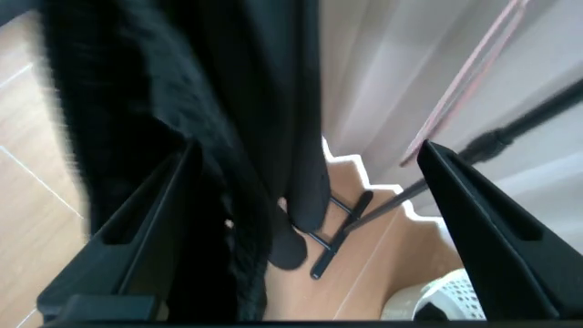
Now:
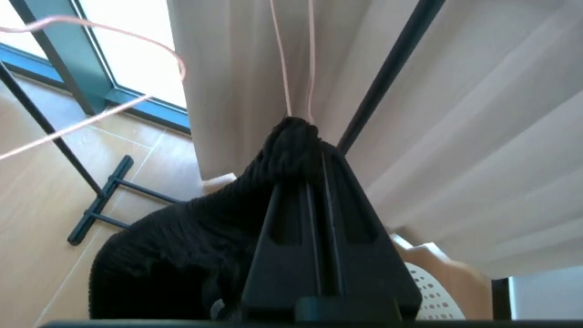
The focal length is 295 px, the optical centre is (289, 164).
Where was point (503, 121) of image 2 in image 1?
out of view
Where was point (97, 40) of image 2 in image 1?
out of view
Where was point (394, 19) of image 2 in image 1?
out of view
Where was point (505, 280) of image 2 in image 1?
out of view
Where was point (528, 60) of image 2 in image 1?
out of view
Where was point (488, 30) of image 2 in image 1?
out of view
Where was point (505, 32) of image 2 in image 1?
out of view
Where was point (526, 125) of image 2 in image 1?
out of view
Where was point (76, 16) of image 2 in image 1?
out of view
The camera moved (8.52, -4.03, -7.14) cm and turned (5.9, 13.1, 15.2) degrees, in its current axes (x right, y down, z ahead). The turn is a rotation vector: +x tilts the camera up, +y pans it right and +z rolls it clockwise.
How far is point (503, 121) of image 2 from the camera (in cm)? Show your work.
In image 1: out of view, so can't triangulate
Depth: about 58.4 cm
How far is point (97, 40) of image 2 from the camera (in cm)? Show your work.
In image 1: out of view, so can't triangulate
Depth: about 119.1 cm
